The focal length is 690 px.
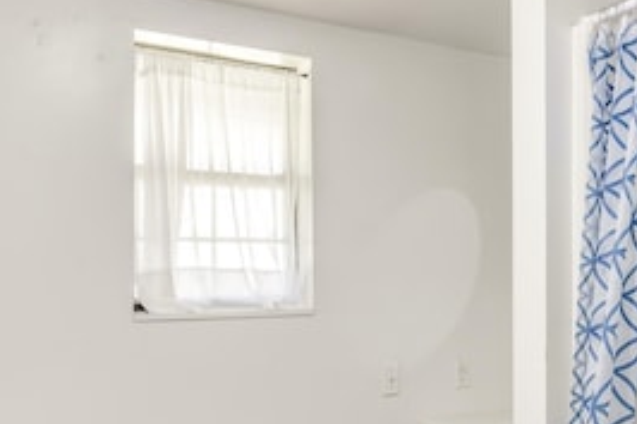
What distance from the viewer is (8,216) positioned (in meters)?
2.03

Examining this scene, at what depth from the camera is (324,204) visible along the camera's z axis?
2386 mm

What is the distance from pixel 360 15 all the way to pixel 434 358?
123 centimetres

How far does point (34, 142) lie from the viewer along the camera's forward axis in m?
2.07

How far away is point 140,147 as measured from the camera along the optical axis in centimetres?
222

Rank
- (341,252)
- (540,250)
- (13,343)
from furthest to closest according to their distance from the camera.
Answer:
(341,252), (13,343), (540,250)

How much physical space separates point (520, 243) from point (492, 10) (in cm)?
108

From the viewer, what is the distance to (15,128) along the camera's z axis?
206 centimetres

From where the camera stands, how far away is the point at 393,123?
2.52 metres

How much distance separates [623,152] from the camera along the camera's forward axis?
50.9 inches

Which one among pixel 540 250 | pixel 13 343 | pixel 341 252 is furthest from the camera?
pixel 341 252

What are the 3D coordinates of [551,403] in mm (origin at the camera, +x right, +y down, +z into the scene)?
(495, 405, 1378)

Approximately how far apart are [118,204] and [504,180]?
4.72 feet

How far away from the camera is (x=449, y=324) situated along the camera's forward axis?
8.32 ft

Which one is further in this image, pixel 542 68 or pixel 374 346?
pixel 374 346

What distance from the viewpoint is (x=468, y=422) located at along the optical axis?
242cm

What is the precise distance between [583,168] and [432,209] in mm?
1126

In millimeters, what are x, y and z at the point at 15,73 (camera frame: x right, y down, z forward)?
(-807, -369, 2067)

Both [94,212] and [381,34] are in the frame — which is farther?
[381,34]

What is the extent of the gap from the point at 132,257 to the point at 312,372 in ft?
2.23

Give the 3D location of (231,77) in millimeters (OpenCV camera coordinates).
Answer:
(-266, -426, 2348)

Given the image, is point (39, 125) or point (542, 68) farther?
point (39, 125)

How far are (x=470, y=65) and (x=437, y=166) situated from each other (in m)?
0.44
